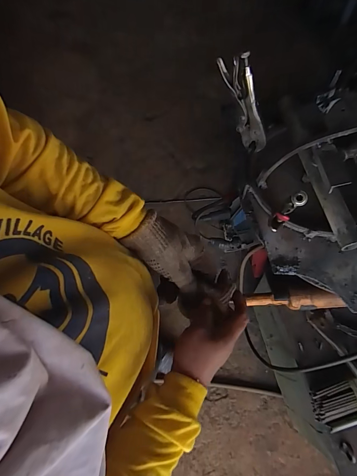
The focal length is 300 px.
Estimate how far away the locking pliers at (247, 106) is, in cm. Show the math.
Edge pixels: (235, 56), (254, 152)
Actual size parallel to the image plane ≈ 14.9 cm
Apparent size = sqrt((254 - 235)^2 + (152 - 56)^2) = 98 px
Distance = focal length * actual size / apparent size = 300 * 14.9 / 98 = 45.6 cm
